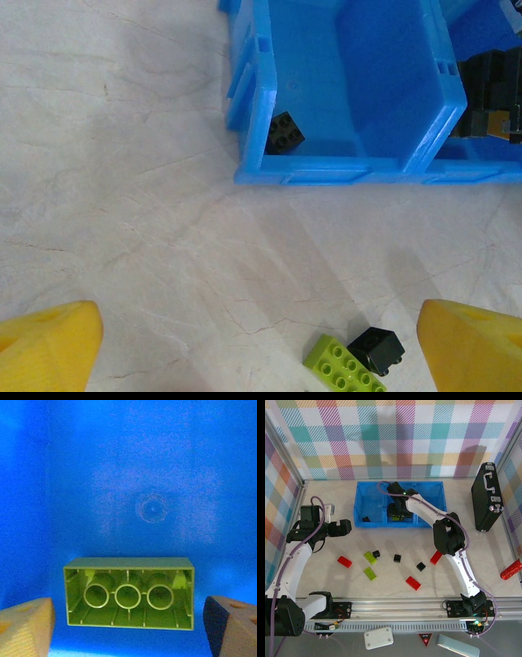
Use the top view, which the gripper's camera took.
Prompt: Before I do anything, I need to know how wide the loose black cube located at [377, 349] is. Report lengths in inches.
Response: 1.4 in

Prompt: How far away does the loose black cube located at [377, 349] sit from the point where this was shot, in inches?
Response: 10.0 in

